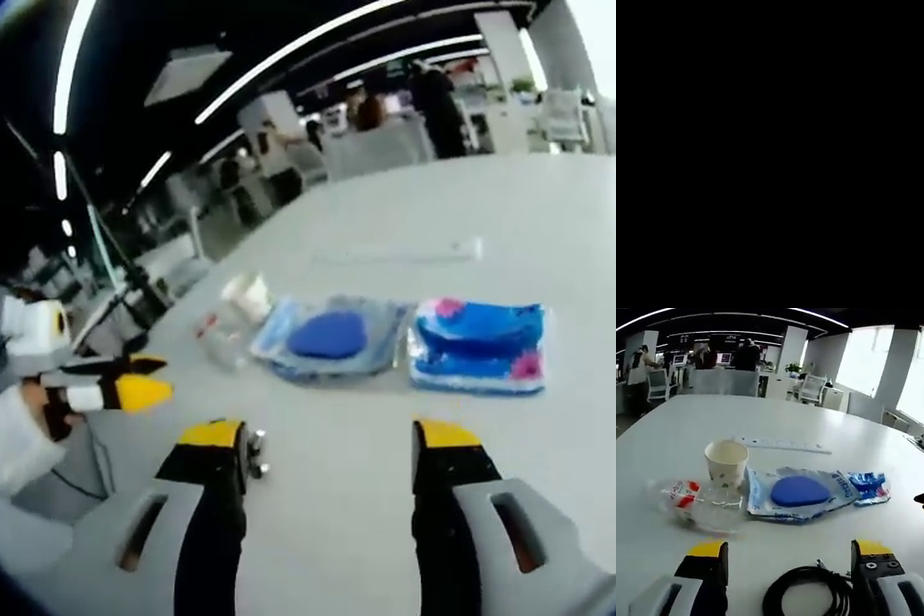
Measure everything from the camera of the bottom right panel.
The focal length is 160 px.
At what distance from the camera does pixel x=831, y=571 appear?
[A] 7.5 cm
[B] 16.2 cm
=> [B] 16.2 cm
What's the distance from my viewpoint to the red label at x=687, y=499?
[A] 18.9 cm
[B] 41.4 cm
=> [A] 18.9 cm
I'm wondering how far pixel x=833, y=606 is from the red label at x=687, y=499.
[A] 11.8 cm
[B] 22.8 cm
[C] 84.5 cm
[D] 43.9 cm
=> [B] 22.8 cm
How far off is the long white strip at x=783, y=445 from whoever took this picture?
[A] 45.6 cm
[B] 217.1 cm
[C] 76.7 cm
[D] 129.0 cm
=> [A] 45.6 cm
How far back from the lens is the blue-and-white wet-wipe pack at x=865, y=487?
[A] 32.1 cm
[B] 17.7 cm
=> [A] 32.1 cm
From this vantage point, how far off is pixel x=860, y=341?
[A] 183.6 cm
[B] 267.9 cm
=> [B] 267.9 cm
